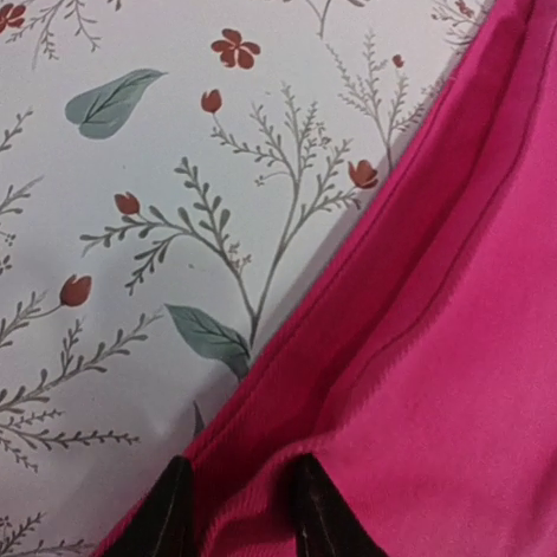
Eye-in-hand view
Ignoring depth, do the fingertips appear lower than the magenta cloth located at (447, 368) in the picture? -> yes
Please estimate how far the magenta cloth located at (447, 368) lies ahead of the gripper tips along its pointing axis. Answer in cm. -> 3.1 centimeters
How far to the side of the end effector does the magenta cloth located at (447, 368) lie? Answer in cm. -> right by 6.7 centimeters
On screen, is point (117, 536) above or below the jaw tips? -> below
